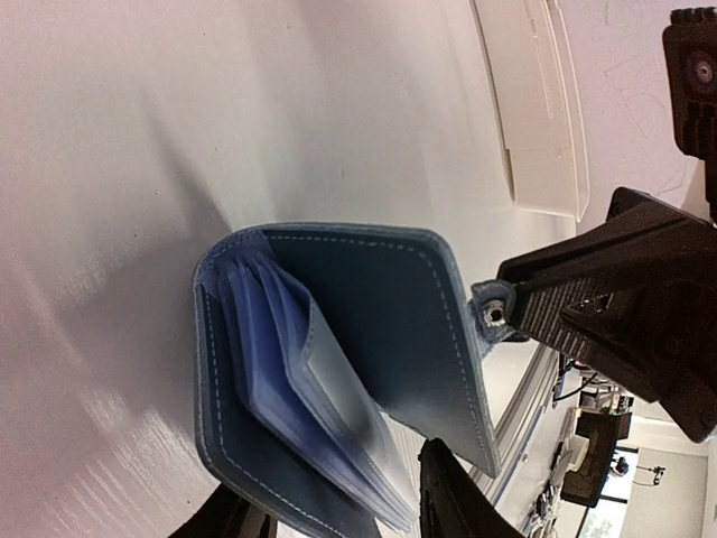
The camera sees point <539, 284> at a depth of 0.10 m.
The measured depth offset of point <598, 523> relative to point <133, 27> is 3.28 m.
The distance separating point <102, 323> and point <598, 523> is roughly 5.73 m.
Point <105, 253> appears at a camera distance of 0.09 m.
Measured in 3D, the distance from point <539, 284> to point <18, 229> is 0.14 m.
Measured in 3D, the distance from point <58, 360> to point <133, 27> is 0.10 m.
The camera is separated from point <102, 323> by 0.09 m.
